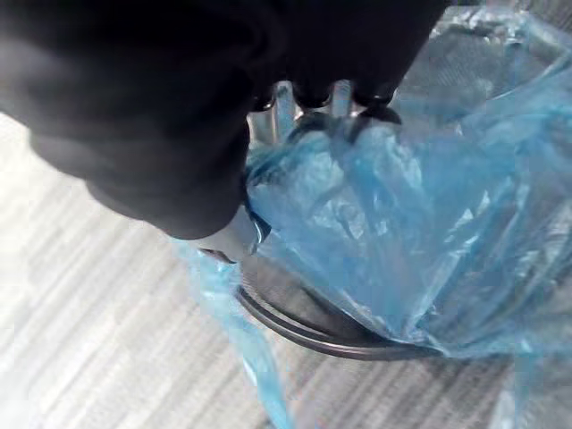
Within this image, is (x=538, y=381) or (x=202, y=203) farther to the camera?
(x=538, y=381)

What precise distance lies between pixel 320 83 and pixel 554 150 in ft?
0.373

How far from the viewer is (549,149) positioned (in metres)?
0.111

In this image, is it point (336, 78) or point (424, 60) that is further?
point (424, 60)

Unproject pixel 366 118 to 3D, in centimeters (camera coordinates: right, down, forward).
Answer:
(3.0, -3.6, 9.1)

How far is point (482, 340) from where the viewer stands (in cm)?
11.9

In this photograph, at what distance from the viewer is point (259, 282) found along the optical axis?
153 mm

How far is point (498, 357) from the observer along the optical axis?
128mm

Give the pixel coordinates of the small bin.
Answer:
[295,328]

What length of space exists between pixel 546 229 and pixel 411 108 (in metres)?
0.085

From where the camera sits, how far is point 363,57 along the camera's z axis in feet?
0.199

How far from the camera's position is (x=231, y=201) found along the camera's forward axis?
7.0 centimetres

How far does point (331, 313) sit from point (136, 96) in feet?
0.442

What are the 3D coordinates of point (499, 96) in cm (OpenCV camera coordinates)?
(10.7, -6.1, 12.8)

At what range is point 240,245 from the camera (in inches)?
3.55

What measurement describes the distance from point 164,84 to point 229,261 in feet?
0.229

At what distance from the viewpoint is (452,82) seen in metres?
0.145

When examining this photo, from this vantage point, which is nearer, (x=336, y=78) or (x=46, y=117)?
(x=46, y=117)
